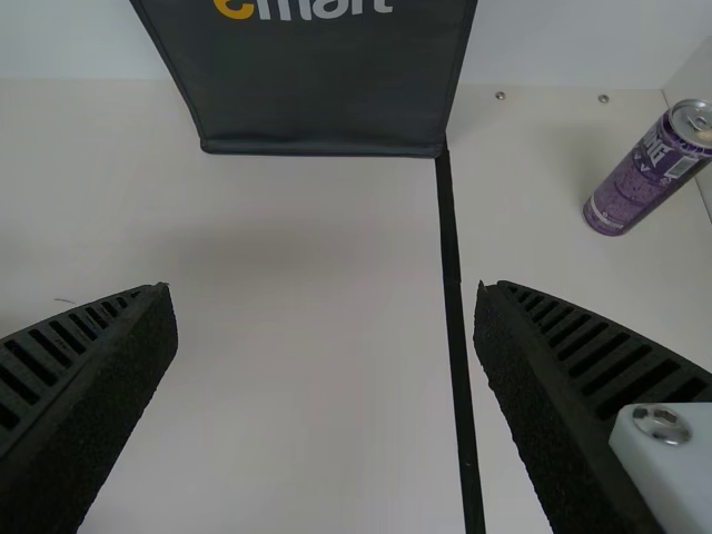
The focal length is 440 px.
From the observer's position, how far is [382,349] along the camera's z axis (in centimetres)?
44.1

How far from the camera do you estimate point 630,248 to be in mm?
492

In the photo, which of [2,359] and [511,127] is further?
[511,127]

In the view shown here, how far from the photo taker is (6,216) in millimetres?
501

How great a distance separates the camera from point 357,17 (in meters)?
0.386

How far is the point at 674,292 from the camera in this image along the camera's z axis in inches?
18.55

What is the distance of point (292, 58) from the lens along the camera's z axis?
0.425 metres

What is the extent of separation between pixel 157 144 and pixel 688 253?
64.6 centimetres

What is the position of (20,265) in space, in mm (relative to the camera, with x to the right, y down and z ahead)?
(-370, -1, 475)

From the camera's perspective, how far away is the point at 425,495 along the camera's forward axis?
38.5 centimetres

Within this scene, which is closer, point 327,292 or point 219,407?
point 219,407

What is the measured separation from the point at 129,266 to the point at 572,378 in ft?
1.611

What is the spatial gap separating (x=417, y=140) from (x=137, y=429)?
16.86 inches

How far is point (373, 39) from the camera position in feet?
1.329

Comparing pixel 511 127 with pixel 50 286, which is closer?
pixel 50 286

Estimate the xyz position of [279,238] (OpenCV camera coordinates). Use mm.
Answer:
(-87, -31, 492)

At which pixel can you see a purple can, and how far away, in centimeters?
[644, 172], 40.5 centimeters

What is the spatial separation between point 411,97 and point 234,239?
0.248 m
